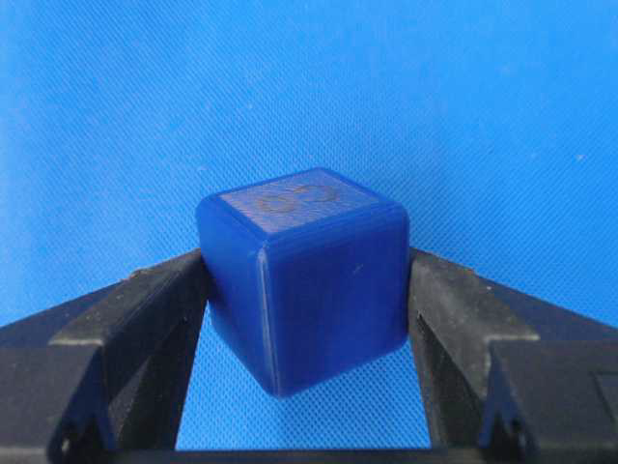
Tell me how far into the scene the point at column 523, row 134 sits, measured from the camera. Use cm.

I'd say 20.4 cm.

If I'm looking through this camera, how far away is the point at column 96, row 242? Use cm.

It's about 19.6 cm away.

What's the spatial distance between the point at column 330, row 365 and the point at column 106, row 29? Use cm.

I get 14.0 cm.

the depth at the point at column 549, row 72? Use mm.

Estimated at 207 mm.

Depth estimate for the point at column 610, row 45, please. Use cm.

It's about 20.9 cm away.

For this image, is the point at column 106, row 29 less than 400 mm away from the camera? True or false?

True.

